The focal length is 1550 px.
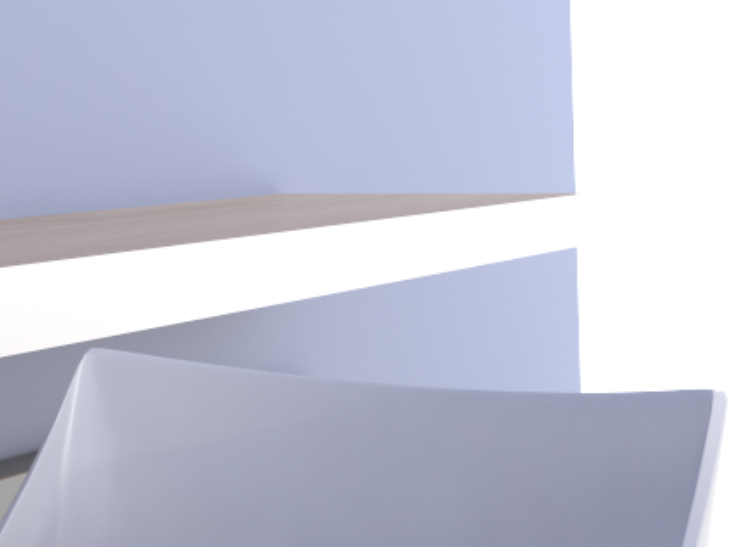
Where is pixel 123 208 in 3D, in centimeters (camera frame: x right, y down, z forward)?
(-28, -8, 183)

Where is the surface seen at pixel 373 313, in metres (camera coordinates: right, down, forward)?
(0.01, 0.06, 2.29)

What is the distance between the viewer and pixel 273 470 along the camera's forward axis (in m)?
0.98

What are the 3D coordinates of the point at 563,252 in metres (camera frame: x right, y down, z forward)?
(0.36, -0.04, 2.80)

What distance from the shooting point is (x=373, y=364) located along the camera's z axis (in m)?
2.30

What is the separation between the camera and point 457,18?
2466mm

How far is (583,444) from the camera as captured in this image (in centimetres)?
86

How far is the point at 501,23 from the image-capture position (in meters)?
2.59

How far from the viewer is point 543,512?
87 cm

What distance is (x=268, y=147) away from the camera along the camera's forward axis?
81.6 inches

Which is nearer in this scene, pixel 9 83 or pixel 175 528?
pixel 175 528

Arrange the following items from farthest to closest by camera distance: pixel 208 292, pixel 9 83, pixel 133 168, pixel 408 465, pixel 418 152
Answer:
pixel 418 152 → pixel 133 168 → pixel 9 83 → pixel 208 292 → pixel 408 465

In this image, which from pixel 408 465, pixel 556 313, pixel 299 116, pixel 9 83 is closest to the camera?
pixel 408 465

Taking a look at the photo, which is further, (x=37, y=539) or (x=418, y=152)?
(x=418, y=152)

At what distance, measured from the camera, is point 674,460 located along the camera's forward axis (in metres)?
0.79

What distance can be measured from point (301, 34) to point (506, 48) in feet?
1.90

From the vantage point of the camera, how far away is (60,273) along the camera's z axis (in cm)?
113

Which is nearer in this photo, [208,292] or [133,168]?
[208,292]

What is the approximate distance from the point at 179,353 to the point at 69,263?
0.81 m

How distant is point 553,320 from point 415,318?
0.46 meters

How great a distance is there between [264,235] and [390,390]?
15.6 inches

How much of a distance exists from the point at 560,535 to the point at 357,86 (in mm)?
1447

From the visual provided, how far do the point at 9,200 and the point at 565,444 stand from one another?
99cm
